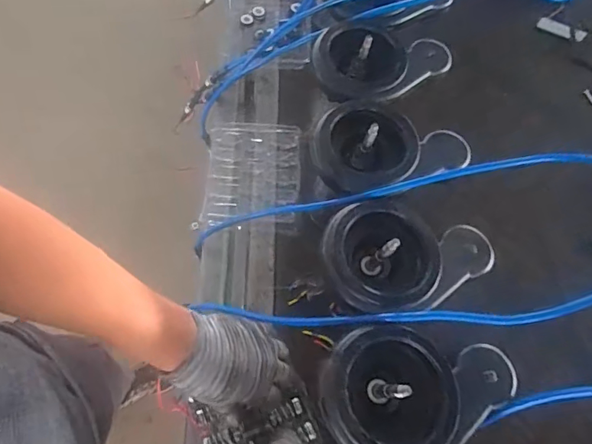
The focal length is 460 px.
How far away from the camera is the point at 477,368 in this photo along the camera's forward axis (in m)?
0.442

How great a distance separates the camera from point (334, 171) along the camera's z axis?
52.6 cm

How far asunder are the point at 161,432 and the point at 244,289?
77.1cm

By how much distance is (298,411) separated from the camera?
559mm

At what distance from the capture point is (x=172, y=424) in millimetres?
1202

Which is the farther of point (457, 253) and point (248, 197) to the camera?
point (248, 197)

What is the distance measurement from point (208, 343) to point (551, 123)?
683mm

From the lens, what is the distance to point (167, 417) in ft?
3.958

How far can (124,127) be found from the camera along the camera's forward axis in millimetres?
2236

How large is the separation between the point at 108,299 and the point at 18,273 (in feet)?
0.254

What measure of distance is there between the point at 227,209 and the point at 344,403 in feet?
1.055

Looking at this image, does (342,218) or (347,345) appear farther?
(342,218)

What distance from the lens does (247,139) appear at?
684 mm

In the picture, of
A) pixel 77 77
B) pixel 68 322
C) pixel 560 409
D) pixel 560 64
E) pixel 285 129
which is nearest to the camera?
pixel 68 322

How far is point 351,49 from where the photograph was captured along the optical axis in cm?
59.5

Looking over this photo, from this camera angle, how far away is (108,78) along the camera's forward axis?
84.93 inches

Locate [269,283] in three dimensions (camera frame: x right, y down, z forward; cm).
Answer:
(-3.8, 8.3, 63.4)

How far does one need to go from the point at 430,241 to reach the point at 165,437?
3.322ft

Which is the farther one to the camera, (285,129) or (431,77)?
(285,129)

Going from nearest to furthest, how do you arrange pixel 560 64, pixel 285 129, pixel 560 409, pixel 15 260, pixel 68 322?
pixel 15 260 < pixel 68 322 < pixel 560 409 < pixel 285 129 < pixel 560 64

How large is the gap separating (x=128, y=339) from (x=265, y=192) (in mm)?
303

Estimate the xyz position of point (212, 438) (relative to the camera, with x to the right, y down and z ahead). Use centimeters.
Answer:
(-9.6, 24.2, 53.1)

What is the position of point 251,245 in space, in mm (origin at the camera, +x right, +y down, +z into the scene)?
(-63, 31, 636)
